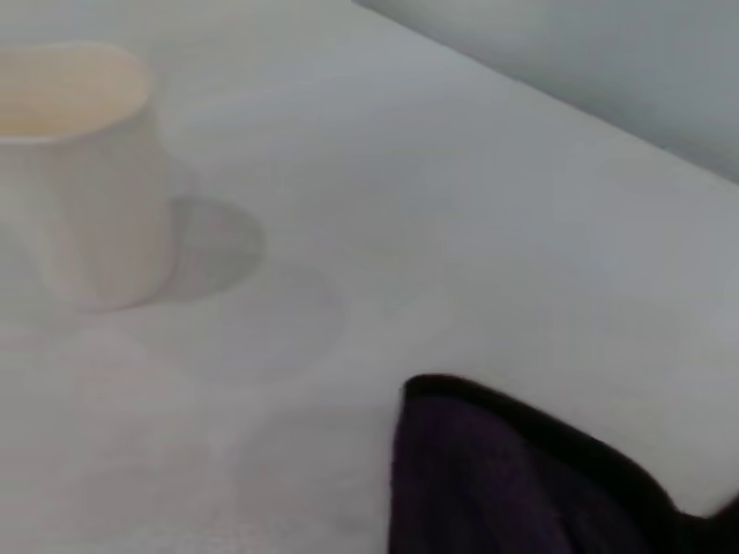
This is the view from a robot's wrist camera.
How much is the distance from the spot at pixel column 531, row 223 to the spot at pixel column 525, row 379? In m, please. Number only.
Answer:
0.095
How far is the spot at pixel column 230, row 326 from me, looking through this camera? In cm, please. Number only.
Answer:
28.0
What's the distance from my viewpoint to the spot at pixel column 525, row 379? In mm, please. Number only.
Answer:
263
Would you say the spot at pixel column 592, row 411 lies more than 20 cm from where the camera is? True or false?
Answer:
True.
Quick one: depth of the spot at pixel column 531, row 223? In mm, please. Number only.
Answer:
331
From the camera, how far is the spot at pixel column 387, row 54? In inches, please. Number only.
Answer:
17.7
